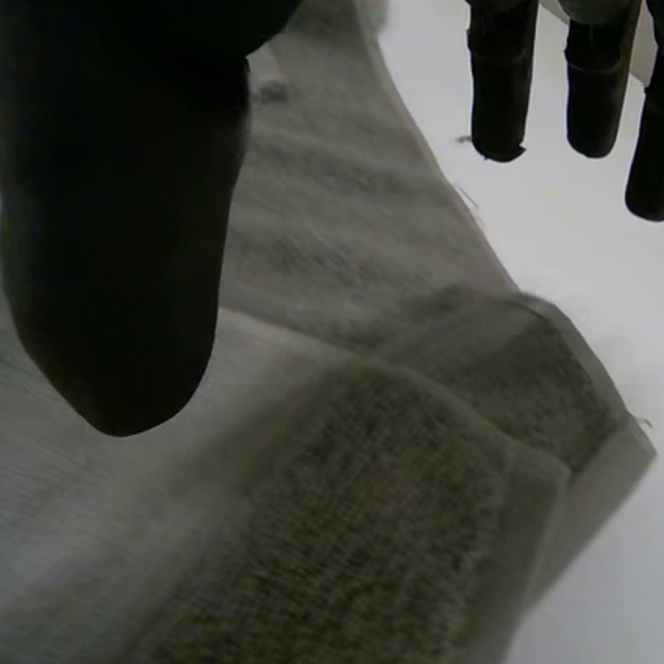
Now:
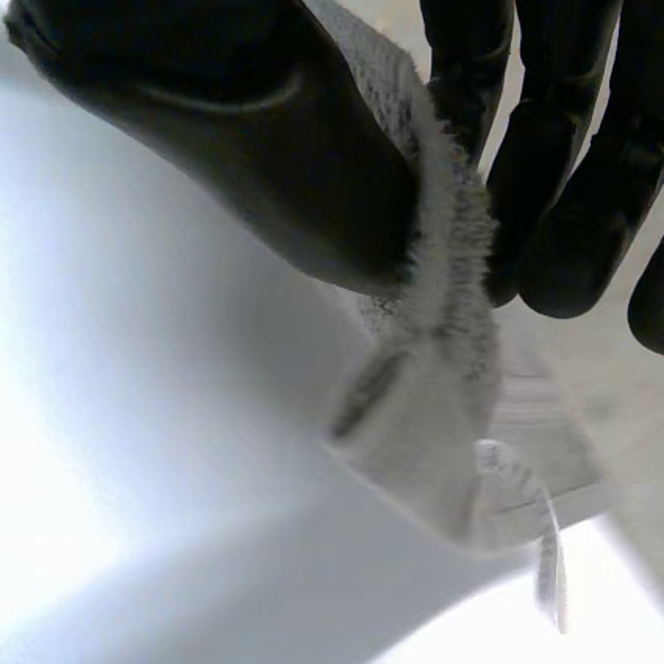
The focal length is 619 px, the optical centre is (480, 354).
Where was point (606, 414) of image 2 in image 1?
out of view
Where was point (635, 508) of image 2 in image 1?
out of view
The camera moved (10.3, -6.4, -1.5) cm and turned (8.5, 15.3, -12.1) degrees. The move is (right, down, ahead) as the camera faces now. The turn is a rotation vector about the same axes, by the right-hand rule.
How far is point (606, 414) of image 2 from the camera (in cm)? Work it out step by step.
In image 1: out of view, so can't triangulate
Depth by eye ≈ 65.3 cm
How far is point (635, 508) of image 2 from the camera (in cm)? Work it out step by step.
In image 1: out of view, so can't triangulate
Depth by eye ≈ 64.5 cm
